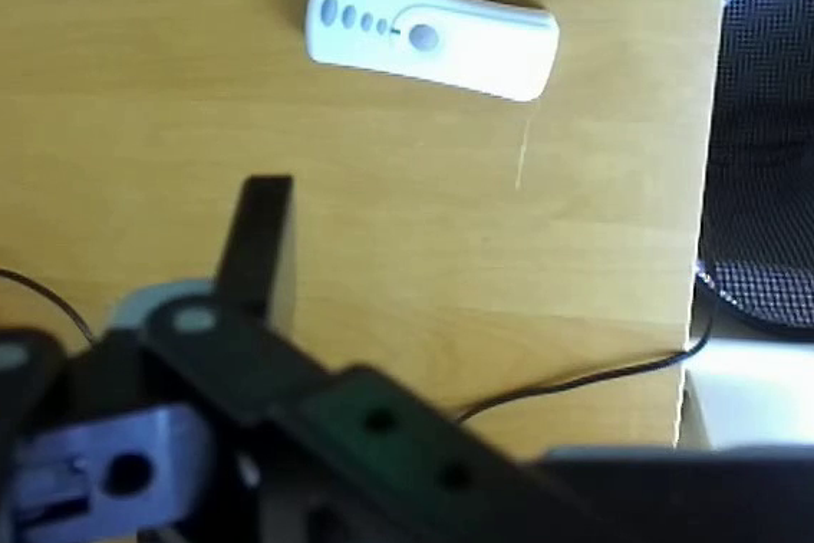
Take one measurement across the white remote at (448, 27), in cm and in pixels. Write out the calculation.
True span ~ 13.2 cm
Edges: (307, 0), (557, 48)
Apparent span = sqrt((557 - 307)**2 + (48 - 0)**2) = 255 px
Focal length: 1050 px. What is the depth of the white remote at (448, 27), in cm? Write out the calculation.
Distance = focal length * true span / apparent span = 1050 * 13.2 / 255 = 54.4 cm
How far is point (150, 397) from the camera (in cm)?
11.3
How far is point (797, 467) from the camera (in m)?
0.097
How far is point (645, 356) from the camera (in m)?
0.629
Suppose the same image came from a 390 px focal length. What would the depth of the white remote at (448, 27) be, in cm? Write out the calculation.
Distance = focal length * true span / apparent span = 390 * 13.2 / 255 = 20.2 cm
